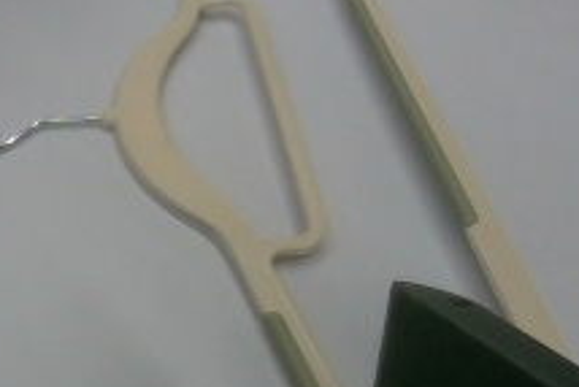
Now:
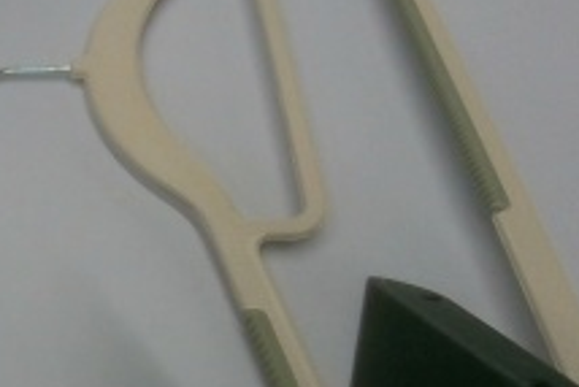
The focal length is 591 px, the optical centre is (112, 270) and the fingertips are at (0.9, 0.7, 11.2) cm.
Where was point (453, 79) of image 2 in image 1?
[426, 116]
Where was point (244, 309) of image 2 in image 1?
[263, 312]
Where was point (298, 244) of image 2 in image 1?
[305, 258]
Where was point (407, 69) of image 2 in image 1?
[387, 109]
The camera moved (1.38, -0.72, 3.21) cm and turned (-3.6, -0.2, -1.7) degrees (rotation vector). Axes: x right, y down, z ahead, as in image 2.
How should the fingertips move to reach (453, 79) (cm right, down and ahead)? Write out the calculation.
In image 1: (426, 116)
Lens distortion: small, but the shift is too small to rely on once the turn is undone
Depth by eye ≈ 20.0 cm
Right of the camera ≈ 11.7 cm
Down from the camera ≈ -6.5 cm
From the fingertips = (right, down, depth) − fingertips = (11.7, -6.5, 20.0) − (0.9, 0.7, 11.2) = (10.8, -7.2, 8.8) cm
Would closing now pinch that exact spot? no
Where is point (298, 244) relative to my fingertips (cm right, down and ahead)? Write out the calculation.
In image 1: (305, 258)
Lens distortion: small
Corrected for the turn = (305, 258) rotated by (3.6, 0.2, 1.7) degrees = (309, 227)
Shift in y = 227 − 244 = -17 px
Pixels from centre = 227 − 270 = -43 px
Depth = (focal length × move down − pixels from centre × move ahead) ÷ shift = (591 × (-0.72) − (-43) × 3.21) ÷ (-17) = (-425.52 − (-138.03)) ÷ (-17) = -287.49 ÷ (-17) = 16.9 cm
Right of the camera = (x − centre x) × depth ÷ focal length = (298 − 112) × 16.9 ÷ 591 = 5.3 cm
Down from the camera = (y − centre y) × depth ÷ focal length = (244 − 270) × 16.9 ÷ 591 = -0.7 cm
From the fingertips = (right, down, depth) − fingertips = (5.3, -0.7, 16.9) − (0.9, 0.7, 11.2) = (4.4, -1.4, 5.7) cm
Would closing now pinch that exact spot? no
